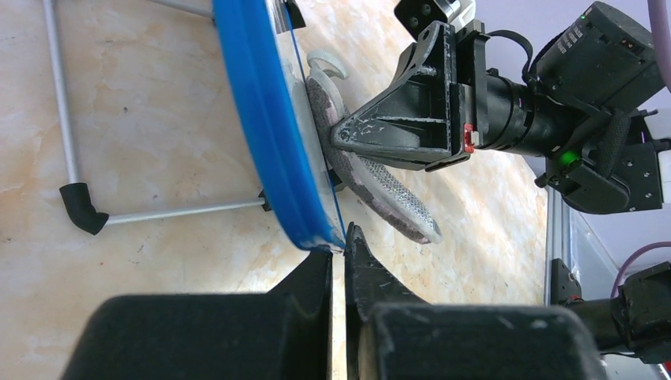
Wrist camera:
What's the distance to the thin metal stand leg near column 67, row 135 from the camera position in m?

around 0.172 m

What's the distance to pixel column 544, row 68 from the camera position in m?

around 0.252 m

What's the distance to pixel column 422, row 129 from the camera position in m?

around 0.240 m

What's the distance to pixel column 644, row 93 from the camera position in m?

around 0.231 m

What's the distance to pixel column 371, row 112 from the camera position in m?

around 0.230 m

